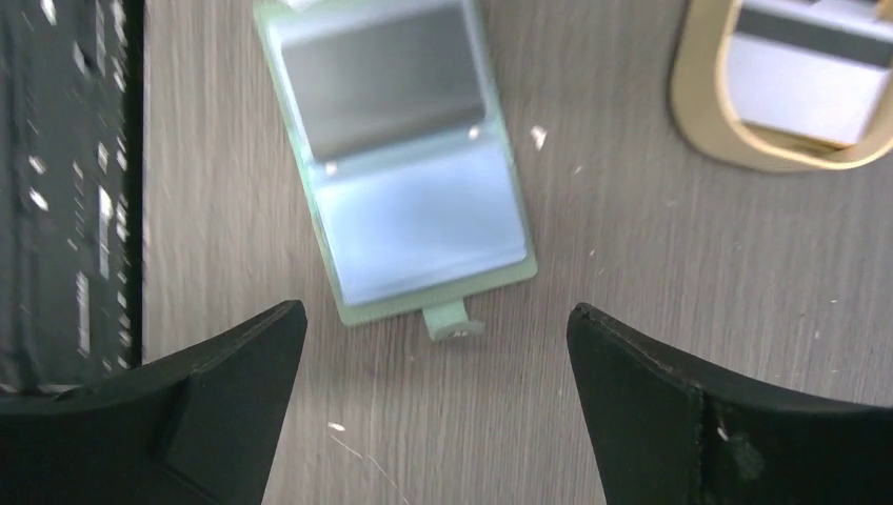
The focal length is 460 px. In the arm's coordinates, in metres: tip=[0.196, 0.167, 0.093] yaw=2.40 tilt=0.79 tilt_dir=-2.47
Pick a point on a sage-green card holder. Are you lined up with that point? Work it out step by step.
Sage-green card holder: at (379, 62)
Spot straight below the gripper: (410, 279)
Error right in the picture ≈ -0.014 m
Error up in the picture ≈ 0.106 m
Picture right, in the arm's axes = (cos(yaw), sin(yaw)) = (cos(2.40), sin(2.40)) = (-0.737, 0.675)
Picture up, in the arm's axes = (-sin(yaw), cos(yaw)) = (-0.675, -0.737)
Move = error right × picture right + error up × picture up = -0.014 × (-0.737, 0.675) + 0.106 × (-0.675, -0.737) = (-0.061, -0.088) m
Target = tip + move = (0.196, 0.167) + (-0.061, -0.088) = (0.135, 0.079) m
Distance to move = √((-0.061)² + (-0.088)²) = 0.107 m
Lined up (within 0.02 m)? 0.107 ≥ 0.02, so no
